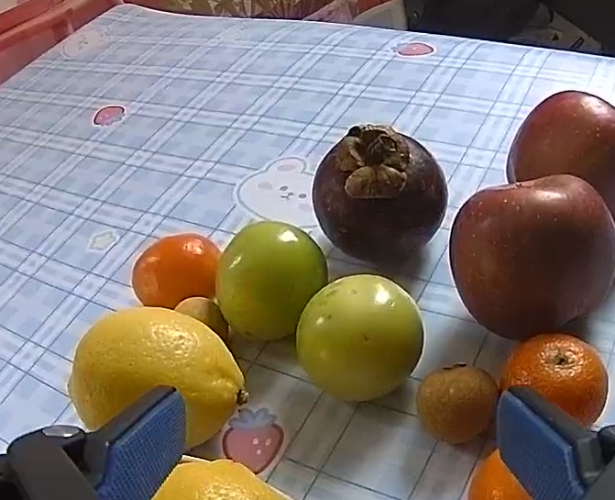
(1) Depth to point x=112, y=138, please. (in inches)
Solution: 18 inches
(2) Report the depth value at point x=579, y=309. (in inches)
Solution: 9 inches
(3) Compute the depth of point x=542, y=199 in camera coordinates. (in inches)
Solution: 9 inches
